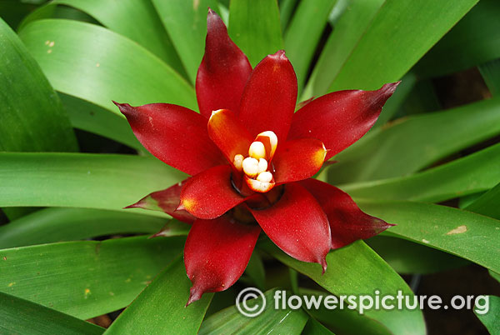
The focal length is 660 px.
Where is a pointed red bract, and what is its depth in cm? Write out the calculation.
Pixel: (340, 117)
Opposite edges: (288, 137), (398, 83)
Apparent span = sqrt((398 - 288)^2 + (137 - 83)^2) = 123 px
Actual span: about 5.0 cm
Depth = focal length * actual span / apparent span = 660 * 5.0 / 123 = 26.8 cm
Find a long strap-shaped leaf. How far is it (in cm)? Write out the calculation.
Pixel: (102, 66)
Opposite edges: (19, 34), (194, 99)
Apparent span = sqrt((194 - 19)^2 + (99 - 34)^2) = 187 px
Actual span: about 9.1 cm
Depth = focal length * actual span / apparent span = 660 * 9.1 / 187 = 32.1 cm
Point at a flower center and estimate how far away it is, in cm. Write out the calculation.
Pixel: (258, 162)
Opposite edges: (253, 190), (264, 132)
Apparent span = sqrt((264 - 253)^2 + (190 - 132)^2) = 59 px
Actual span: about 2.3 cm
Depth = focal length * actual span / apparent span = 660 * 2.3 / 59 = 25.7 cm
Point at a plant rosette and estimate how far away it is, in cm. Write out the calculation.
Pixel: (255, 162)
Opposite edges: (210, 10), (290, 255)
Apparent span = sqrt((290 - 210)^2 + (255 - 10)^2) = 258 px
Actual span: about 10.4 cm
Depth = focal length * actual span / apparent span = 660 * 10.4 / 258 = 26.6 cm
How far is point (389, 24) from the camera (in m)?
0.312
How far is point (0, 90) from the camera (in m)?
0.308
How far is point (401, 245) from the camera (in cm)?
34.2
